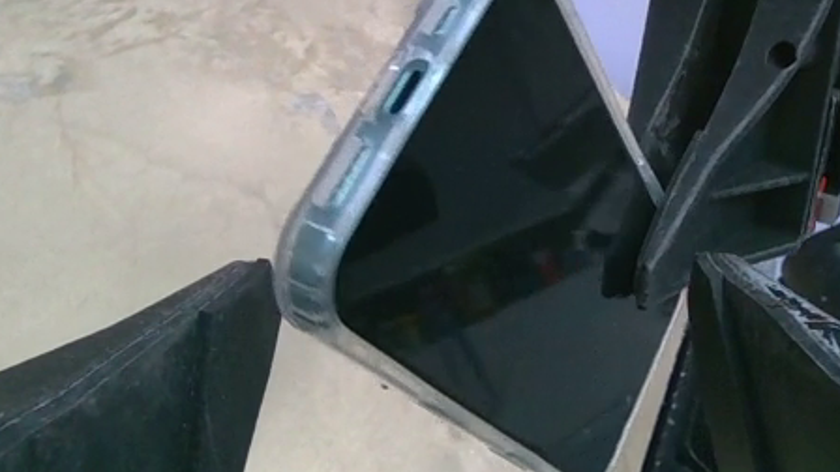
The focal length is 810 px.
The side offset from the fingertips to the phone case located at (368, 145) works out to 1.5 centimeters to the left.
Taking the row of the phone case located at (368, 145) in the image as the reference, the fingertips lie below it.
